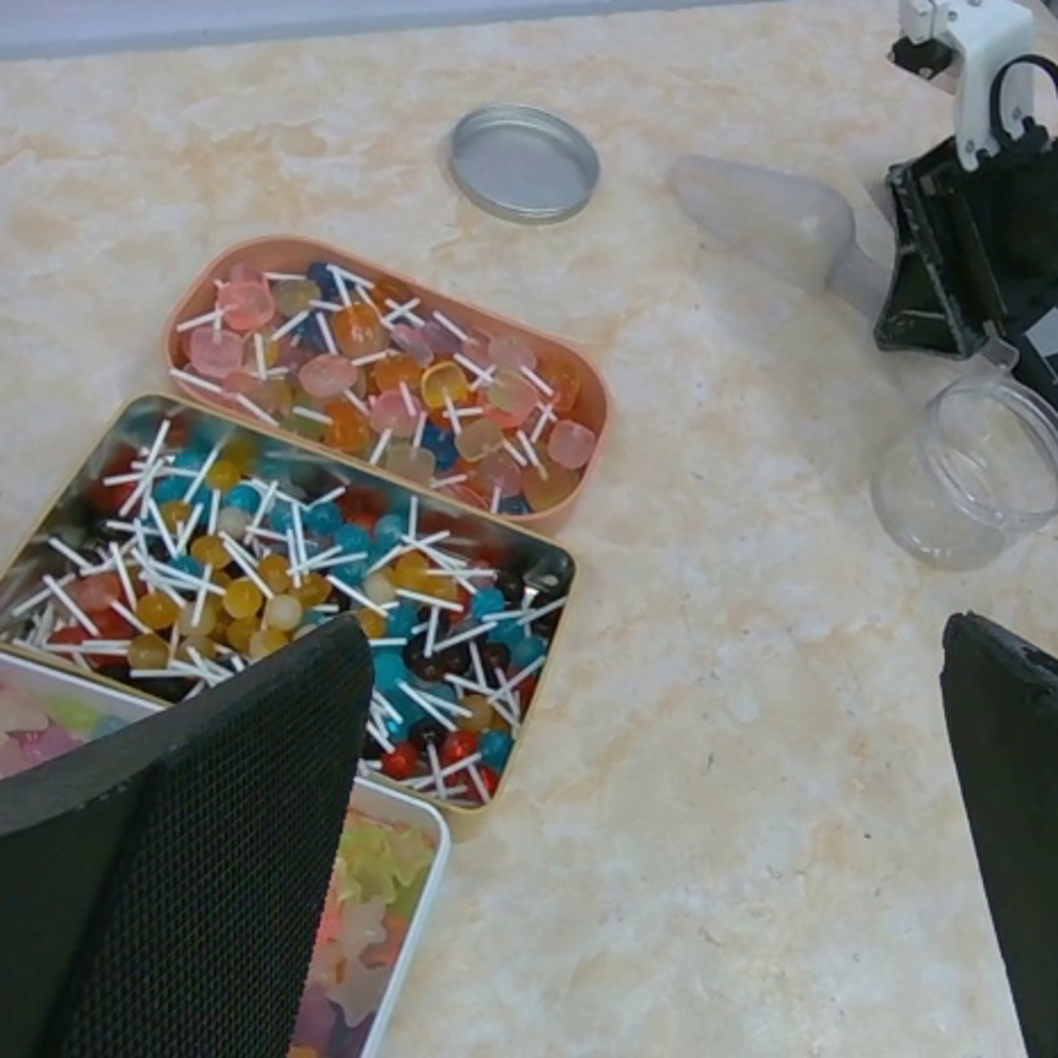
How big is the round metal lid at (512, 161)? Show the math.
Real size ≈ 8.5 cm
Endpoints: (452, 141), (594, 188)
Apparent size = √((594 - 452)² + (188 - 141)²) = 150 px
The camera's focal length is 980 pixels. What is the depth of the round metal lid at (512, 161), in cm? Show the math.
Depth = focal length · real size / apparent size = 980 · 8.5 / 150 = 55.5 cm
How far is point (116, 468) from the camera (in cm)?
38.4
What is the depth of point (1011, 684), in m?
0.120
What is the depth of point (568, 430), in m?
0.450
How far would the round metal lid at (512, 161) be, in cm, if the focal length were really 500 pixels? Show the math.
Depth = focal length · real size / apparent size = 500 · 8.5 / 150 = 28.3 cm
